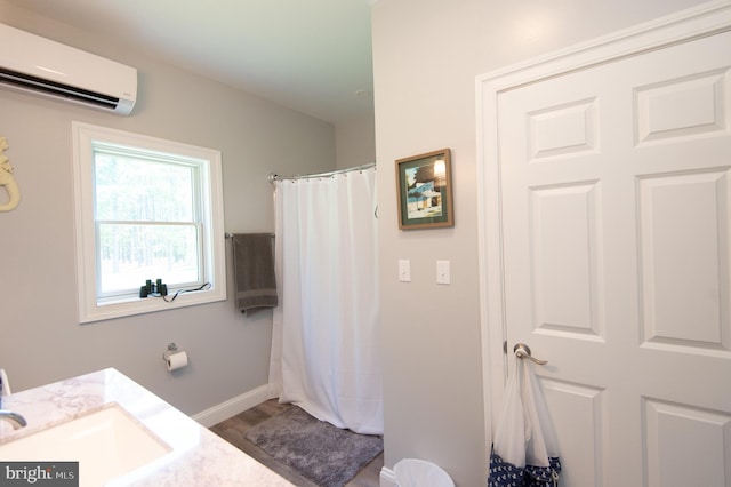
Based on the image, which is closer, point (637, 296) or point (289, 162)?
point (637, 296)

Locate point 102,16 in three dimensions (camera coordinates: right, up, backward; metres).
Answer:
(-1.41, 1.22, -1.70)

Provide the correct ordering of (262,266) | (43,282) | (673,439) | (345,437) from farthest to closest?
1. (262,266)
2. (345,437)
3. (43,282)
4. (673,439)

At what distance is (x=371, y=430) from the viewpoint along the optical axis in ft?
7.21

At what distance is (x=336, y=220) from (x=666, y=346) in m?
1.89

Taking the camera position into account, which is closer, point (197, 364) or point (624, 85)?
point (624, 85)

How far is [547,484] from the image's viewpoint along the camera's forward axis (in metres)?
1.16

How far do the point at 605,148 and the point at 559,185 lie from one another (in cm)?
18

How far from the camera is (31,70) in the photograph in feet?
5.01

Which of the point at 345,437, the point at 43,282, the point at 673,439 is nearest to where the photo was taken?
the point at 673,439

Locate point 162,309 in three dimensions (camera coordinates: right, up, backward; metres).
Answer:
(-1.35, -0.44, -2.12)

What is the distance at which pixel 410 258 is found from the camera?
1582 mm

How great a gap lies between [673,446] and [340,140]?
3188mm

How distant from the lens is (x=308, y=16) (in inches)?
68.5

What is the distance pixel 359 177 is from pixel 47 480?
1.97 meters

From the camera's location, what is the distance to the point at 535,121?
125 cm

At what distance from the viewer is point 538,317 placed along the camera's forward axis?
4.14 feet

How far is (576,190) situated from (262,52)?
1.99m

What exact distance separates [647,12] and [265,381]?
3107 mm

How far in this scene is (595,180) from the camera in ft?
3.73

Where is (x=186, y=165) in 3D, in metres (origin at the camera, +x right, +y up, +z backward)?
(-1.33, 0.58, -2.36)

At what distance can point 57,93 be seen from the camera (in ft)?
5.46

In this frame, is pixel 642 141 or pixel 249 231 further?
pixel 249 231
